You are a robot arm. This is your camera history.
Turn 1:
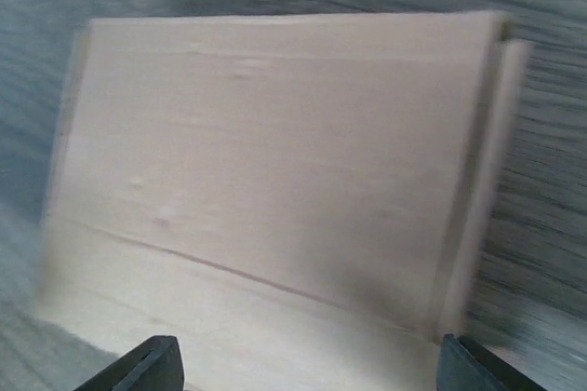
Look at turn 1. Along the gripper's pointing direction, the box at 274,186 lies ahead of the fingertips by 6 centimeters.
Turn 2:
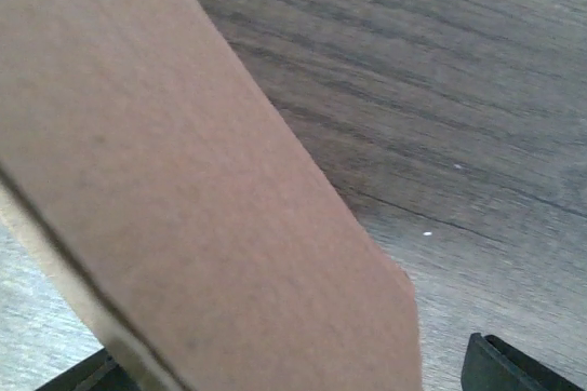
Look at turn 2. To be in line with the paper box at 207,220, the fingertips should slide 2 centimeters left.
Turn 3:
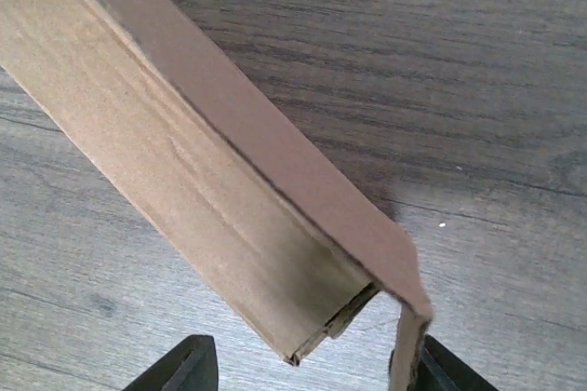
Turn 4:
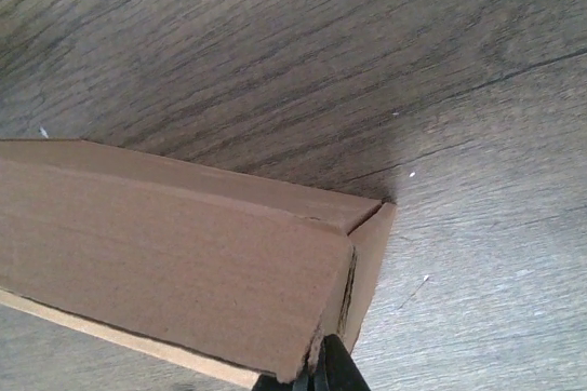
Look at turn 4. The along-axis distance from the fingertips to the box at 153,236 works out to 2 centimeters.
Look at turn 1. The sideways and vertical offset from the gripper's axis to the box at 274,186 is 1 centimeter left and 2 centimeters up.
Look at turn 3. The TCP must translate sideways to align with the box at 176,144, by 4 centimeters left.
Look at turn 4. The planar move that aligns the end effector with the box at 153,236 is 4 centimeters left and 2 centimeters up.
